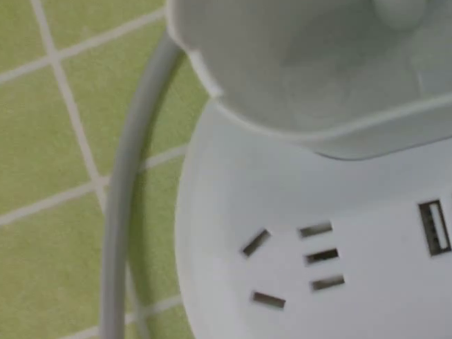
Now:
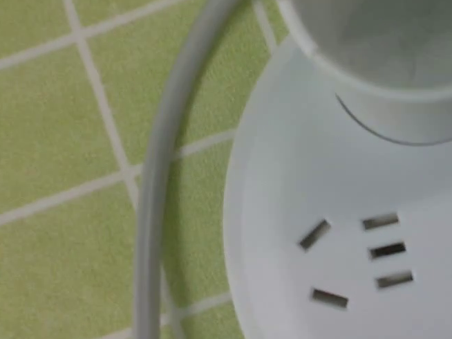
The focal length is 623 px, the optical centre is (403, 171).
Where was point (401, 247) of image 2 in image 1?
[334, 253]
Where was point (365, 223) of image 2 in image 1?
[302, 232]
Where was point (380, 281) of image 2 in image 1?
[314, 284]
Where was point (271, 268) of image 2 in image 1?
[216, 272]
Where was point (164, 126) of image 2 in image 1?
[129, 140]
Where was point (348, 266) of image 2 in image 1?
[286, 271]
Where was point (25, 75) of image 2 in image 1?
[5, 94]
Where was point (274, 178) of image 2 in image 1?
[219, 190]
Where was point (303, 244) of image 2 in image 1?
[245, 252]
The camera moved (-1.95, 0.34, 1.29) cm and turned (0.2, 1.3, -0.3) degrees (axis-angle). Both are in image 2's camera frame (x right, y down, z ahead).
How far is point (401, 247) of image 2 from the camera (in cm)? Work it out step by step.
Match in image 1: (334, 253)
Lens distortion: small
Without the rotation = (334, 253) rotated by (-0.2, -1.3, 0.3) degrees = (319, 255)
Shift in x = 319 - 401 = -82 px
Pixels from centre = 319 - 403 = -84 px
Depth = (focal length * move right - pixels from centre * move ahead) / shift = (623 * (-1.95) - (-84) * 1.29) / (-82) = (-1214.85 - (-108.36)) / (-82) = -1106.49 / (-82) = 13.5 cm
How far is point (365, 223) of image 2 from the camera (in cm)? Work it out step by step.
Match in image 1: (302, 232)
Lens distortion: small
Without the rotation = (302, 232) rotated by (-0.2, -1.3, 0.3) degrees = (287, 234)
Shift in x = 287 - 365 = -78 px
Pixels from centre = 287 - 403 = -116 px
Depth = (focal length * move right - pixels from centre * move ahead) / shift = (623 * (-1.95) - (-116) * 1.29) / (-78) = (-1214.85 - (-149.64)) / (-78) = -1065.21 / (-78) = 13.7 cm
